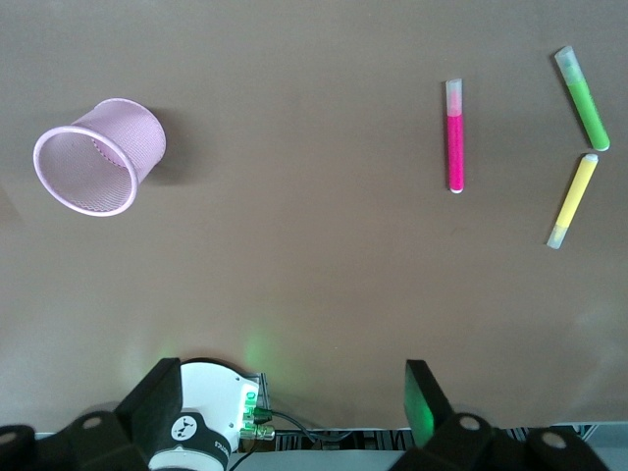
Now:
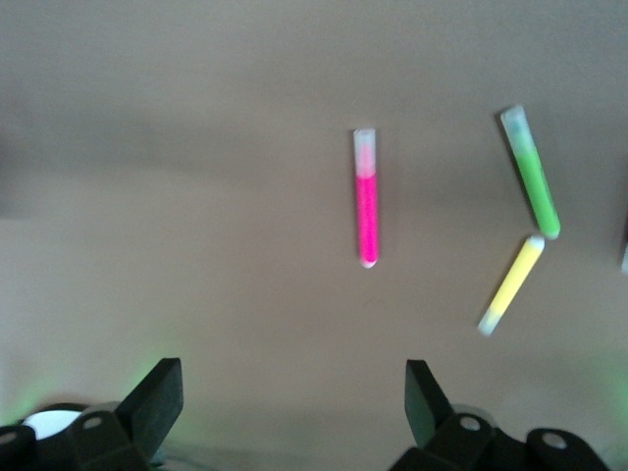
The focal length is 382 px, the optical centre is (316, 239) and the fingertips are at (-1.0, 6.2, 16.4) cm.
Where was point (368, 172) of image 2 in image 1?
[456, 112]
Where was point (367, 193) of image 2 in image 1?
[455, 130]
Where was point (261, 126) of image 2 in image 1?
[377, 84]
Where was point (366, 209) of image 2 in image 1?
[454, 144]
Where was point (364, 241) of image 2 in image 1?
[453, 172]
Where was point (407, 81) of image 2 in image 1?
[484, 39]
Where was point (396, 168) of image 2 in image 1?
[477, 107]
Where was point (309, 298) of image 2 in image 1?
[408, 229]
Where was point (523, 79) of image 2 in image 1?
[570, 26]
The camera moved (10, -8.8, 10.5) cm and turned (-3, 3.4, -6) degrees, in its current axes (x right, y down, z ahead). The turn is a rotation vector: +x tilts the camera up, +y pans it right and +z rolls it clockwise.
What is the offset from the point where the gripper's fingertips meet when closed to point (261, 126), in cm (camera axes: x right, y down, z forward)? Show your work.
In image 1: (377, 84)
Lens distortion: small
Corrected for the turn = (377, 84) rotated by (3, -3.4, 6) degrees = (372, 68)
Parallax in x = 372 - 261 = 111 px
Pixels from centre = 372 - 316 = 56 px
Depth = (focal length × move right - pixels from centre × move ahead) / parallax = (382 × 10 - 56 × 10.5) / 111 = (3820 - 588) / 111 = 3232 / 111 = 29.1 cm
Right of the camera = (x - centre x) × depth / focal length = (261 - 316) × 29.1 / 382 = -4.2 cm
Down from the camera = (y - centre y) × depth / focal length = (126 - 239) × 29.1 / 382 = -8.6 cm
Offset = (right, down, depth) - fingertips = (-4.2, -8.6, 29.1) - (-1.0, 6.2, 16.4) = (-3.2, -14.8, 12.7) cm
Between the fingers? no
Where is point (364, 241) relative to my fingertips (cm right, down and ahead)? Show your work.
In image 1: (453, 172)
Lens distortion: small
Corrected for the turn = (453, 172) rotated by (3, -3.4, 6) degrees = (436, 166)
Parallax in y = 166 - 241 = -75 px
Pixels from centre = 166 - 239 = -73 px
Depth = (focal length × move down - pixels from centre × move ahead) / parallax = (382 × (-8.8) - (-73) × 10.5) / (-75) = (-3361.6 - (-766.5)) / (-75) = -2595.1 / (-75) = 34.6 cm
Right of the camera = (x - centre x) × depth / focal length = (364 - 316) × 34.6 / 382 = 4.3 cm
Down from the camera = (y - centre y) × depth / focal length = (241 - 239) × 34.6 / 382 = 0.2 cm
Offset = (right, down, depth) - fingertips = (4.3, 0.2, 34.6) - (-1.0, 6.2, 16.4) = (5.3, -6.0, 18.2) cm
Between the fingers? no
